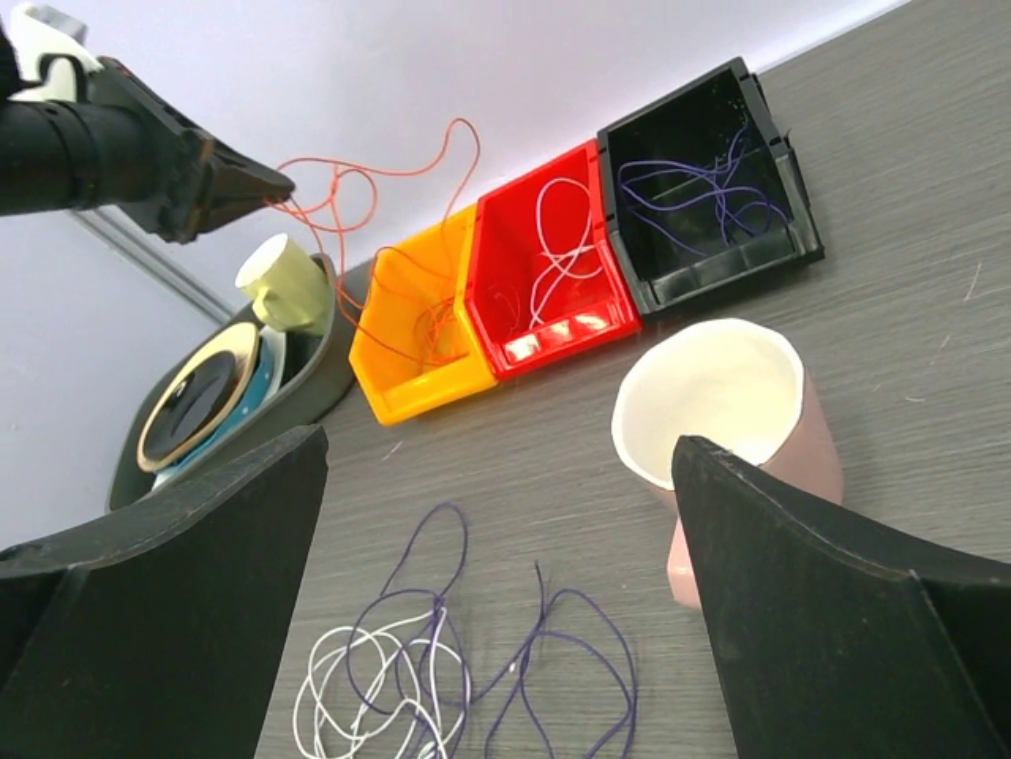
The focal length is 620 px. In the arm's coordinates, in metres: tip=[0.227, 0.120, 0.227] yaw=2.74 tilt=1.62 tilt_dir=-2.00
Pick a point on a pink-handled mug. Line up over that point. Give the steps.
Pink-handled mug: at (724, 380)
Where the gripper would land: (775, 693)
Gap right in the picture ≈ 0.035 m (measured in the arm's xy plane; from this camera angle, the point appears left of the landing spot)
Gap up in the picture ≈ 0.107 m
Picture right, in the arm's axes = (cos(yaw), sin(yaw)) = (cos(2.74), sin(2.74)) = (-0.920, 0.391)
Picture up, in the arm's axes = (-sin(yaw), cos(yaw)) = (-0.391, -0.920)
Move = gap right × picture right + gap up × picture up = 0.035 × (-0.920, 0.391) + 0.107 × (-0.391, -0.920) = (-0.074, -0.085) m
Goal = tip + move = (0.227, 0.120) + (-0.074, -0.085) = (0.153, 0.035) m
Length of the move = √((-0.074)² + (-0.085)²) = 0.113 m
Lined up to begin with (within 0.02 m)? 0.113 ≥ 0.02, so no
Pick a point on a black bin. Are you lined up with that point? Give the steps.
Black bin: at (697, 245)
Where the gripper would land: (775, 693)
Gap right in the picture ≈ 0.033 m (measured in the arm's xy plane; from this camera angle, the point appears left of the landing spot)
Gap up in the picture ≈ 0.313 m
Picture right, in the arm's axes = (cos(yaw), sin(yaw)) = (cos(2.74), sin(2.74)) = (-0.920, 0.391)
Picture up, in the arm's axes = (-sin(yaw), cos(yaw)) = (-0.391, -0.920)
Move = gap right × picture right + gap up × picture up = 0.033 × (-0.920, 0.391) + 0.313 × (-0.391, -0.920) = (-0.153, -0.275) m
Goal = tip + move = (0.227, 0.120) + (-0.153, -0.275) = (0.074, -0.155) m
Length of the move = √((-0.153)² + (-0.275)²) = 0.315 m
Lined up (within 0.02 m)? 0.315 ≥ 0.02, so no
